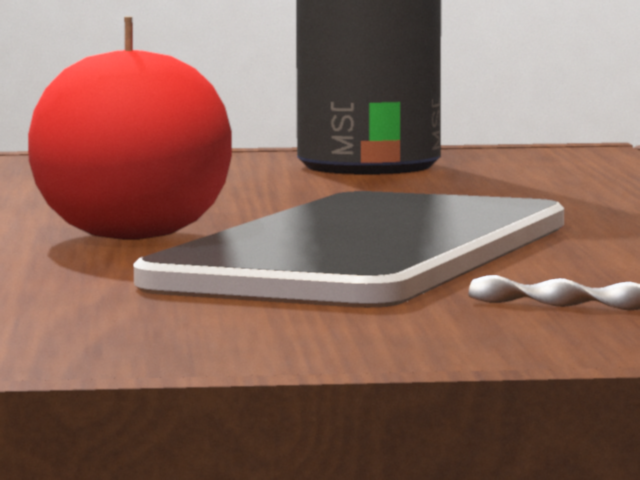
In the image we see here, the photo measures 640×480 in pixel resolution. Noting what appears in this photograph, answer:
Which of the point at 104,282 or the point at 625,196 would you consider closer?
the point at 104,282

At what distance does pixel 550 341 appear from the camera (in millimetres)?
574

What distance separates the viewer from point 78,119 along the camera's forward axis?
708mm

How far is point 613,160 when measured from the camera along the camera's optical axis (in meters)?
0.928

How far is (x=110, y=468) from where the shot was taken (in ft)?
1.719

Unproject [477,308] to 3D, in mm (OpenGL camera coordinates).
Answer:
(39, -17, -617)

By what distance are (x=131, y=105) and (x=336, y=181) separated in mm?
175

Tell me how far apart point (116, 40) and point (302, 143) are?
324.6cm

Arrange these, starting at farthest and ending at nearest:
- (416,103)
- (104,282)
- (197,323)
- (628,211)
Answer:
(416,103) → (628,211) → (104,282) → (197,323)

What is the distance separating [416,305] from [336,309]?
0.021 metres

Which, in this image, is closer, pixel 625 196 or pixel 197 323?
pixel 197 323

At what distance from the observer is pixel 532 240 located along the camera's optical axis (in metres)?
0.721

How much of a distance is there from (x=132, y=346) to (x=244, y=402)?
2.15 inches

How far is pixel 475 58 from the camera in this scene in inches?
150.59

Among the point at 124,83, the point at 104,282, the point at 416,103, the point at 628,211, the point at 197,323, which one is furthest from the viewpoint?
the point at 416,103

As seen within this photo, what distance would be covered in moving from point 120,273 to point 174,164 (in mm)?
48

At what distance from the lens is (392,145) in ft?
2.898

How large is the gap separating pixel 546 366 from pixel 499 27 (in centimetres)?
328.2

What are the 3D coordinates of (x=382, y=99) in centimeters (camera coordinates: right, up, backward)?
(2.2, 5.0, -88.0)

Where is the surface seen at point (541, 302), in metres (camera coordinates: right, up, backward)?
(0.055, -0.016, -0.618)

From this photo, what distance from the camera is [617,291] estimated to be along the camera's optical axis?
0.613 metres

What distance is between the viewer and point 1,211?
798mm

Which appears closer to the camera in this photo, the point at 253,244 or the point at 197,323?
the point at 197,323
